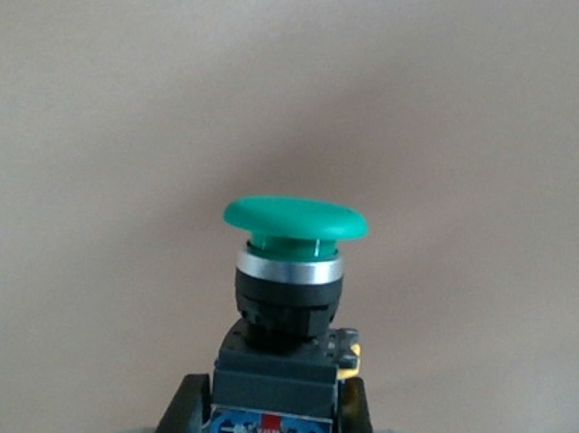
Q1. What is the real-world size of the green-capped button at its longest in cm? No need to be exact. Leave out the unit.
A1. 4

Q2. What distance is the green-capped button from the camera at in cm? No need to be exact. Leave out the unit.
A2. 14

